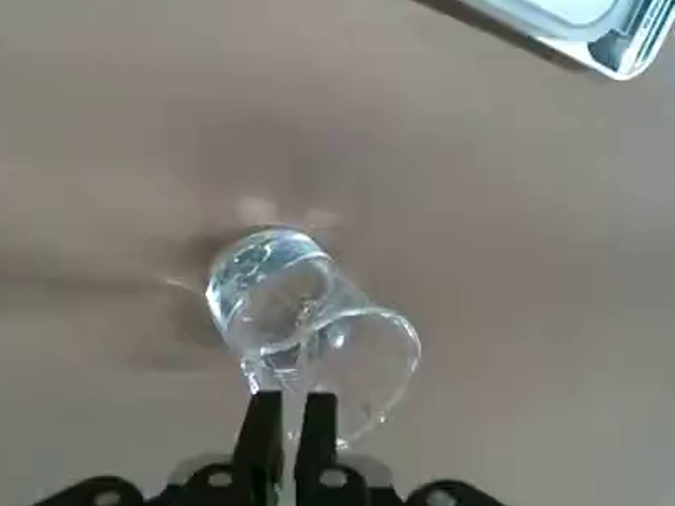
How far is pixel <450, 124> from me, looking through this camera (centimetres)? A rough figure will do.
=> 28 centimetres.
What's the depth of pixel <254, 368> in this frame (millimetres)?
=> About 239 millimetres from the camera.
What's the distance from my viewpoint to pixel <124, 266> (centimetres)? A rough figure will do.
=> The camera is 24 centimetres from pixel <124, 266>.
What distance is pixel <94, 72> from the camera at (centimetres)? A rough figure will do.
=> That's 21 centimetres.
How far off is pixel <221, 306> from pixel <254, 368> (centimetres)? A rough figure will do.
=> Roughly 3 centimetres in a straight line.
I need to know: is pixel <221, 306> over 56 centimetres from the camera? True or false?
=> False
